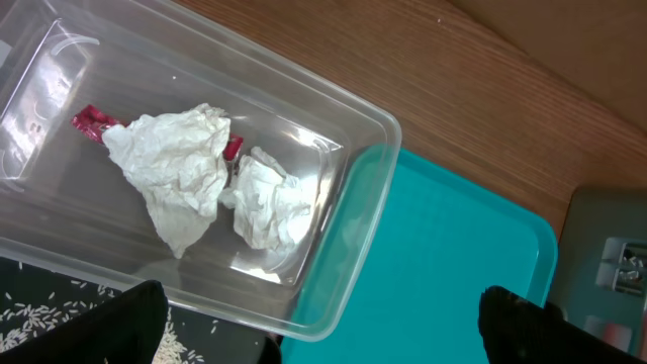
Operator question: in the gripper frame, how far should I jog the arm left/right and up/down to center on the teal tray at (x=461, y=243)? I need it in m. 0.168 m right / 0.171 m down
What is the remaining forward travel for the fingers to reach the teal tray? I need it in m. About 0.256 m
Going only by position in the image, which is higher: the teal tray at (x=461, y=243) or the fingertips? The teal tray at (x=461, y=243)
